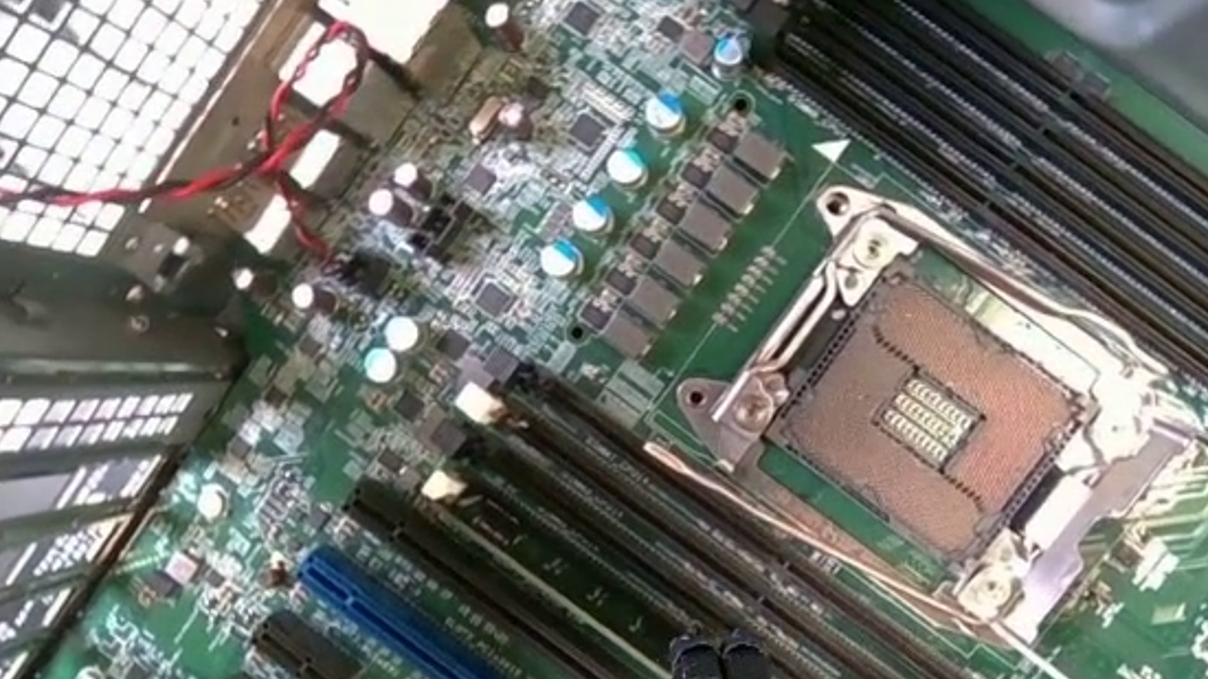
- the square socket, width
- 58 mm
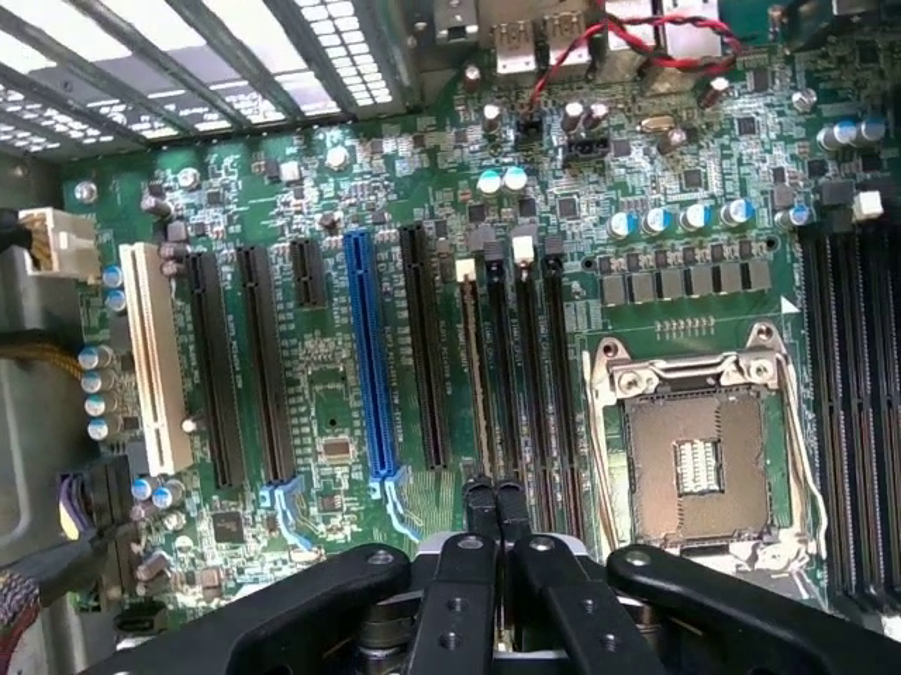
- the empty processor socket, width
- 47 mm
